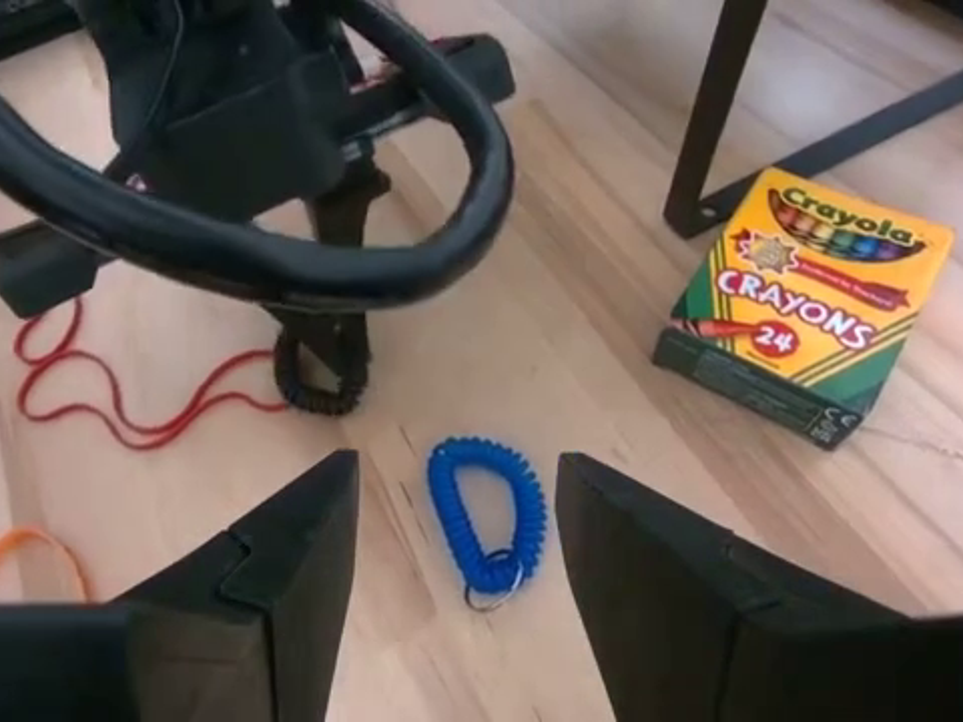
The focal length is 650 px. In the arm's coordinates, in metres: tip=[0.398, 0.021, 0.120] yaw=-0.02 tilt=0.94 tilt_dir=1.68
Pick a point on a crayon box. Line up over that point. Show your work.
Crayon box: pixel (795, 313)
Where the gripper would land: (502, 627)
Error right in the image: about 0.114 m
Error up in the image: about 0.099 m
Image right, in the arm's axes = (cos(yaw), sin(yaw)) = (cos(-0.02), sin(-0.02)) = (1.000, -0.020)
Image up, in the arm's axes = (-sin(yaw), cos(yaw)) = (0.020, 1.000)
Move = error right * image right + error up * image up = 0.114 * (1.000, -0.020) + 0.099 * (0.020, 1.000) = (0.116, 0.097) m
Goal = tip + move = (0.398, 0.021) + (0.116, 0.097) = (0.514, 0.118) m
Distance to move = sqrt(0.116^2 + 0.097^2) = 0.151 m
Already lined up (within 0.02 m)? 0.151 >= 0.02, so no
